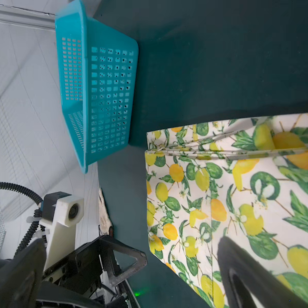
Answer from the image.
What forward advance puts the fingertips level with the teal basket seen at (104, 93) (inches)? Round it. I'd say 9 inches.
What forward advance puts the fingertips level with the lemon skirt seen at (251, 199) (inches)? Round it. I'd say 2 inches.
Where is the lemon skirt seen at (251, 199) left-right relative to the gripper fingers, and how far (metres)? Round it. Estimate: 0.10 metres right.
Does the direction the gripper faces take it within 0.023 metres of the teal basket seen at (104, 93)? no
